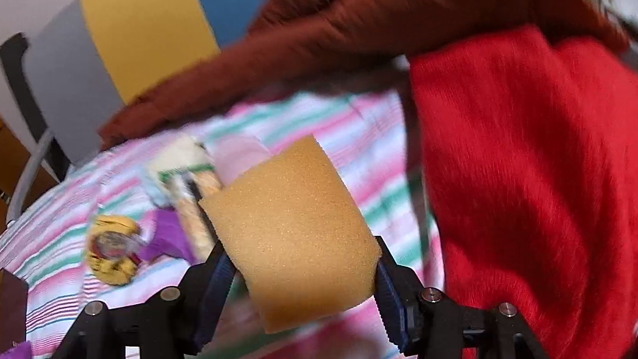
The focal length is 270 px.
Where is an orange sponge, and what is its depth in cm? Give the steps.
Location: (296, 235)
Edge pixels: (237, 269), (357, 207)
Size in the image = √((357 - 237)² + (269 - 207)²) = 135 px
True size ≈ 4.9 cm
Depth = focal length × true size / size in the image = 270 × 4.9 / 135 = 9.8 cm
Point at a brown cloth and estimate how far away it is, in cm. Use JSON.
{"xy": [390, 4], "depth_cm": 19.5}
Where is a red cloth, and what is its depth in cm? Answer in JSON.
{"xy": [523, 168], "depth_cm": 11.2}
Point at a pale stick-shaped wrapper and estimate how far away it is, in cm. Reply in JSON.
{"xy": [194, 213], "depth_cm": 19.1}
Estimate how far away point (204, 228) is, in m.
0.186
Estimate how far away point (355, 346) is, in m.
0.141
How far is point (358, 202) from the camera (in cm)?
21.2
